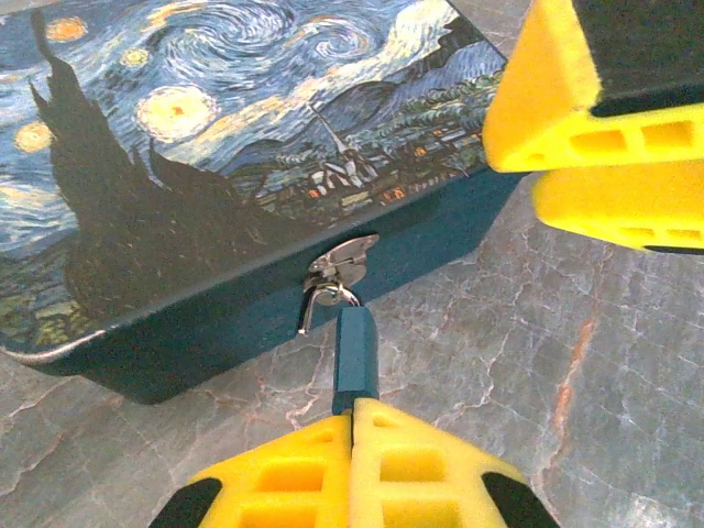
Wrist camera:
Prompt: Could you estimate how far the spot at pixel (370, 124) is from the camera in cm? Leave out the unit.
Response: 13.5

Prompt: Could you estimate how far the box at (220, 165) is from the camera in cm? Leave out the unit.
Response: 12.5

Prompt: Could you estimate how far the grey marbled table at (550, 363) is from the camera in cm? Leave out the unit.
Response: 18.0

Prompt: Could you estimate how far the silver hasp at (343, 259) is from the camera in cm? Leave out the unit.
Response: 13.1

Prompt: Could you estimate how far the padlock at (354, 358) is from the camera in cm? Leave out the unit.
Response: 9.2

Prompt: Could you estimate how far the spot at pixel (426, 384) is from the camera in cm? Leave out the unit.
Response: 17.3

Prompt: what depth is the spot at pixel (561, 260) at
Answer in cm. Leave out the unit.
Response: 20.3

Prompt: Give the 3D distance separating the grey marbled table at (550, 363) and the box at (220, 165). Answer in cm. Leave out the unit.
Response: 15.1

